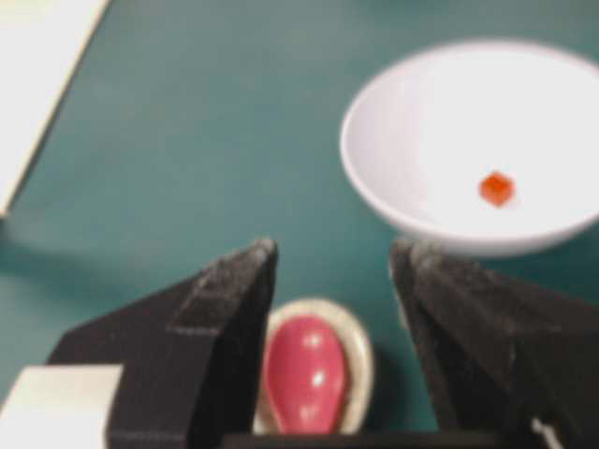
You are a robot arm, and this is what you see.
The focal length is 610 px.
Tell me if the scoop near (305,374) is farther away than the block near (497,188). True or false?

false

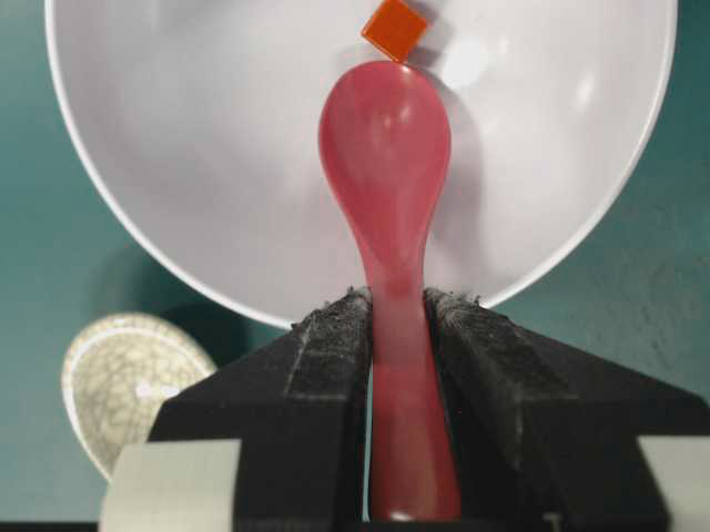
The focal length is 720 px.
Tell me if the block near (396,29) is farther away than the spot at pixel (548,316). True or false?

false

